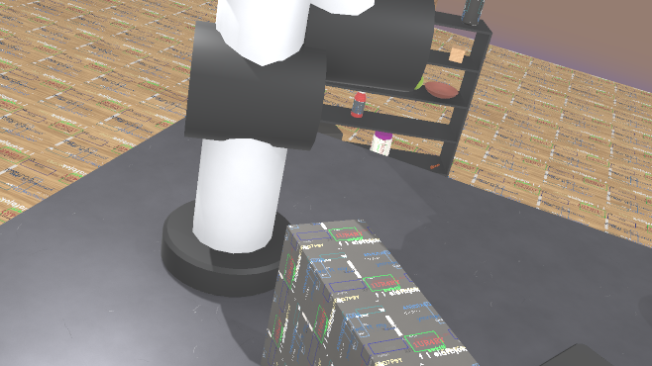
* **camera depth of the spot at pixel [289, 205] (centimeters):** 87.3
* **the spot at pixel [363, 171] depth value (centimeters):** 98.7
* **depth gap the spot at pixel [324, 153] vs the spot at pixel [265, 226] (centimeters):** 30.3
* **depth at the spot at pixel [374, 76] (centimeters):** 66.5
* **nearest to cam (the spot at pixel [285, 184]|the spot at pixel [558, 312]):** spot at pixel [558, 312]
